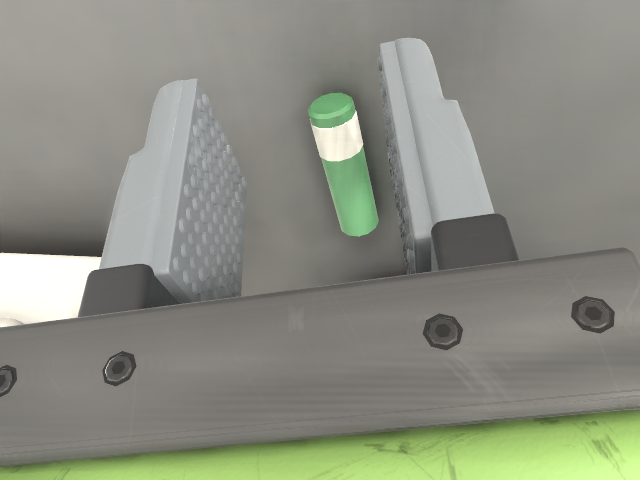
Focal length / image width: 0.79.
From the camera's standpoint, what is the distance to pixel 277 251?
0.216m

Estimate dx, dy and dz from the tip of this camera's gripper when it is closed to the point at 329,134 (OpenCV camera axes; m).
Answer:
(0.007, -0.001, 0.020)

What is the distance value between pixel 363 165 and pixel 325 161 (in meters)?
0.012

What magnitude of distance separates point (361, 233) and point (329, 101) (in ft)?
0.157

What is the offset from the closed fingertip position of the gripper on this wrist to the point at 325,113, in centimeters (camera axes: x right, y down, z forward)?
(0.6, -0.7, 1.7)

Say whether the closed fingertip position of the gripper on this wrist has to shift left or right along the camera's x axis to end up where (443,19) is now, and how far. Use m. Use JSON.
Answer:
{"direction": "right", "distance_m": 0.036}

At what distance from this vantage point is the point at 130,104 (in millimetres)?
179

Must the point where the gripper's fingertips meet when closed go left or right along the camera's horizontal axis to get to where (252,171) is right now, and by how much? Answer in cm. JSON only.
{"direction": "left", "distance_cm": 2.1}

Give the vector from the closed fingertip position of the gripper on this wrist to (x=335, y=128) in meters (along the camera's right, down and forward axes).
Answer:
(0.009, -0.003, 0.019)

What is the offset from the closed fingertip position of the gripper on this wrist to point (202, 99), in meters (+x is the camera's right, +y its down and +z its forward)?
(-0.023, -0.003, -0.012)

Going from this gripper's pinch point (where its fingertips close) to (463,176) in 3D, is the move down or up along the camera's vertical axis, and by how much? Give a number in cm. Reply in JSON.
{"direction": "down", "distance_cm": 1.9}

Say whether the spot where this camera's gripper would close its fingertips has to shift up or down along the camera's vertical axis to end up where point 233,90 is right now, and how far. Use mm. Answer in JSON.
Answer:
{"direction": "up", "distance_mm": 18}

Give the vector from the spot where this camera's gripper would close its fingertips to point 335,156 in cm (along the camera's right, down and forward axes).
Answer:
(0.9, 0.4, 2.5)

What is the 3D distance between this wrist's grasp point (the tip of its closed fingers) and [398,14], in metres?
0.038

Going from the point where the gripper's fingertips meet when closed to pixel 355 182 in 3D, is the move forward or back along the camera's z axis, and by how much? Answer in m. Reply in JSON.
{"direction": "forward", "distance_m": 0.033}

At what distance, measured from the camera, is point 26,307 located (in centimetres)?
21.4

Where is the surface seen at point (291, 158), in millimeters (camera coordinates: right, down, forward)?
(-10, -28, 177)

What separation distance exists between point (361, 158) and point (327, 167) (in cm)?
1.1

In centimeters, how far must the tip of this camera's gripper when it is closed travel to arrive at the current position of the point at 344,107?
2.2

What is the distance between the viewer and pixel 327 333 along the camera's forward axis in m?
0.066
